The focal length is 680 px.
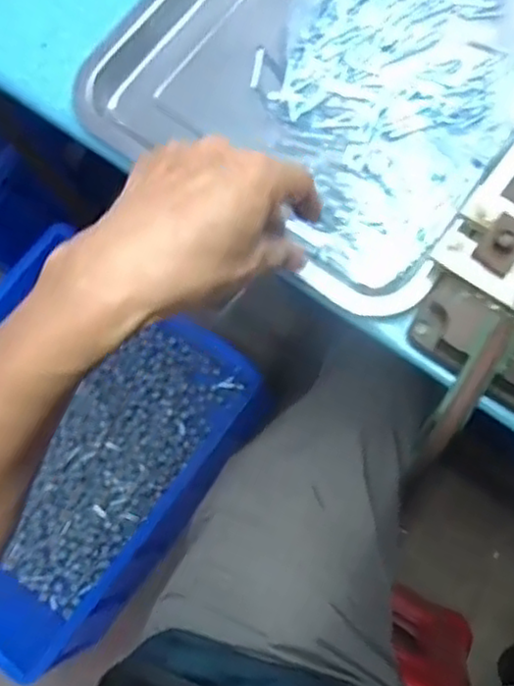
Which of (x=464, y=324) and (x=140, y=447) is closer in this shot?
(x=464, y=324)

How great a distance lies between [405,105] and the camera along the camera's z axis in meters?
0.474

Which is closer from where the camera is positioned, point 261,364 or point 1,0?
point 1,0

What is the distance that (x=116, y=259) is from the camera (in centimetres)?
30.8

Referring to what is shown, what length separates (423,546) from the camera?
103.0 cm

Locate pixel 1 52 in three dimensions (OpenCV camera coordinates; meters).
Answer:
(-0.179, -0.206, 0.520)

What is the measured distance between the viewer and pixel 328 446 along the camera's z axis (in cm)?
59.9

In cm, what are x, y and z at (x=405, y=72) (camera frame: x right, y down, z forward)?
(10.7, -19.2, 48.4)

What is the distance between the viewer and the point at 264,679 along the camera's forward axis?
1.503 ft

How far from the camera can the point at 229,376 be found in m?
1.187

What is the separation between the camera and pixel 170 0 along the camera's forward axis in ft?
1.667

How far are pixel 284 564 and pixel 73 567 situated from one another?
67.8 centimetres

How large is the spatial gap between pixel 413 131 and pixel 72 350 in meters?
0.289

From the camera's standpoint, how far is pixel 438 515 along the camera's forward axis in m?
1.027

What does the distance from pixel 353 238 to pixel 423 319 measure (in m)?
0.075

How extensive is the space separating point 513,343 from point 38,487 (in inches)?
36.69

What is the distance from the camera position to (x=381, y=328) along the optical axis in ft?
1.437

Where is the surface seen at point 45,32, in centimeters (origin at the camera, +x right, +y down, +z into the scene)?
(-15.0, -22.4, 52.6)

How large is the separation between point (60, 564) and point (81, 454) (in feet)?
0.589

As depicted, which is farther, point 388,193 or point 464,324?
point 388,193

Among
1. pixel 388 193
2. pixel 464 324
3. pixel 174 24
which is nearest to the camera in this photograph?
pixel 464 324

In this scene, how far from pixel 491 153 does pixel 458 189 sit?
0.119ft

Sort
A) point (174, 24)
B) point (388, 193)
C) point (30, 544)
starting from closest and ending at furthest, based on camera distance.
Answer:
point (388, 193) < point (174, 24) < point (30, 544)
